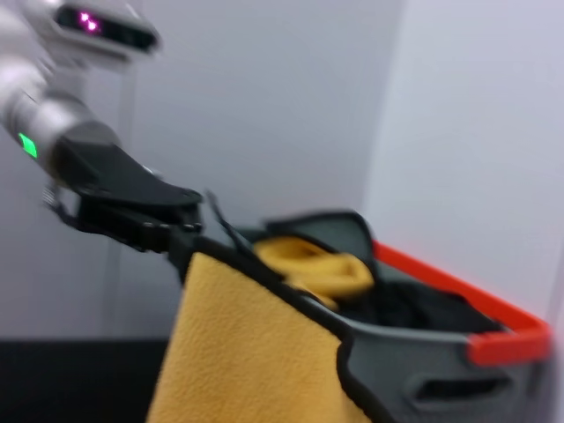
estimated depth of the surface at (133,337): 30.7 inches
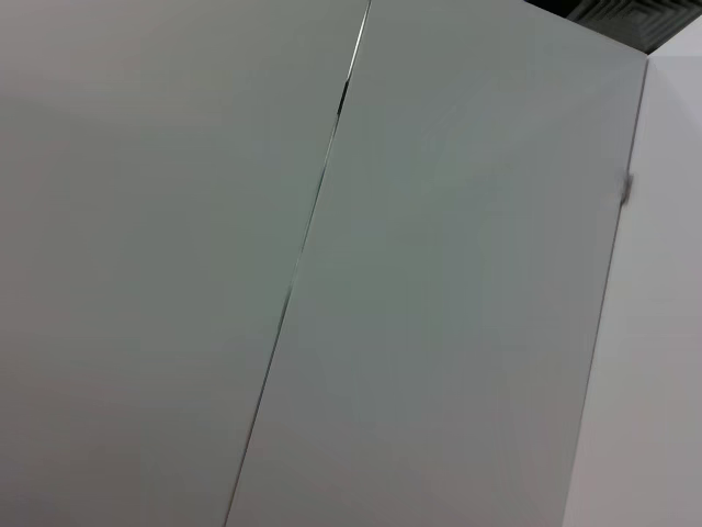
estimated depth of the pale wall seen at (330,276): 29.9 inches
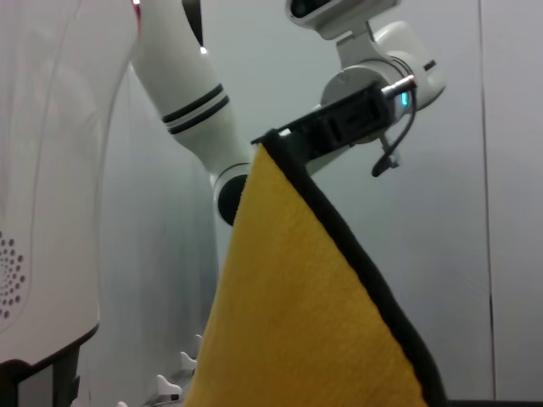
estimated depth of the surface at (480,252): 28.7 inches
